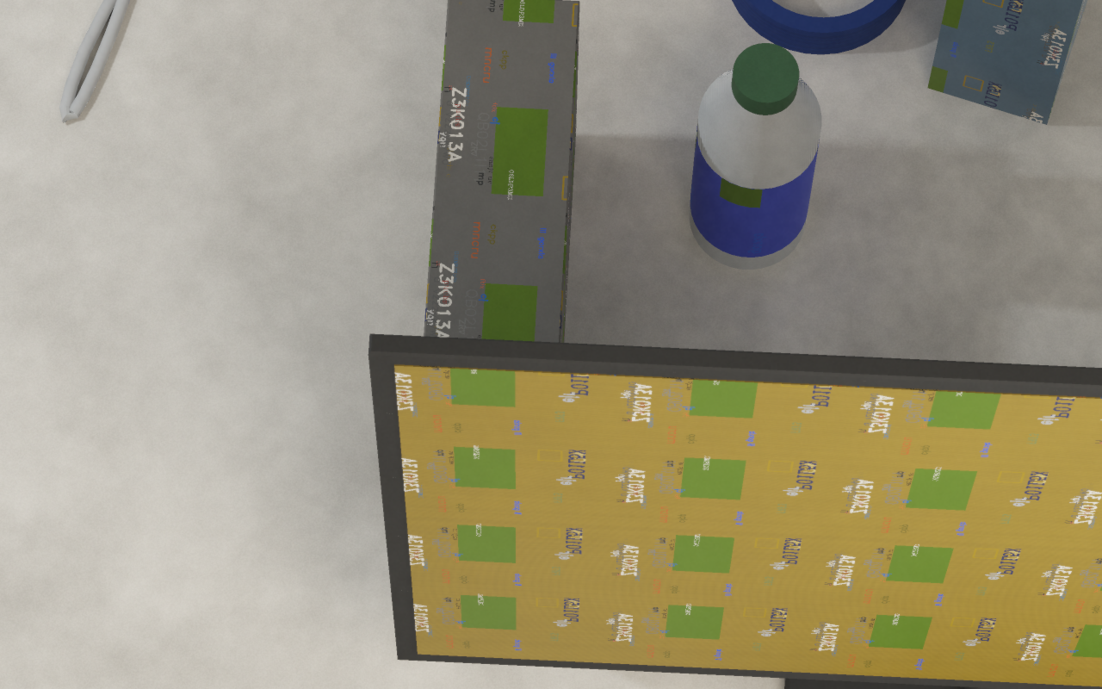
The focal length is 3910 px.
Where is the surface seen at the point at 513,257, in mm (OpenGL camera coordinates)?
(-17, 39, -1739)

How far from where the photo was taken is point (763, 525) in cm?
151.6

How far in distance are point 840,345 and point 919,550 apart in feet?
1.172

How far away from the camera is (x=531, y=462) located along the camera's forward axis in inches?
57.59

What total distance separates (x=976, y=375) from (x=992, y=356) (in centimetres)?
51.3

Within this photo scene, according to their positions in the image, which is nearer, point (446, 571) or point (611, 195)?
point (446, 571)

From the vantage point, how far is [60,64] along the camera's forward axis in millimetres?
1936

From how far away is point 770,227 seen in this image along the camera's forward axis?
185.3 centimetres

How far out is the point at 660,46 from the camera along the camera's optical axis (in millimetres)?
1942

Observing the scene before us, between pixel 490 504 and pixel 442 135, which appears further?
pixel 442 135

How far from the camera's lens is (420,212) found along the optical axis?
6.257 ft

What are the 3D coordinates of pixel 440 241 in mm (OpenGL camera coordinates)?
(-49, 46, -1741)

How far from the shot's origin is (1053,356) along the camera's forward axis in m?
1.880

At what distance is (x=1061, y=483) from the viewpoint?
4.781ft

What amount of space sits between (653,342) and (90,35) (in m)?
0.321

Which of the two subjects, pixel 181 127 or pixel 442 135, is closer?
pixel 442 135

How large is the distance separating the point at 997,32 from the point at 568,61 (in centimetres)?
22.1
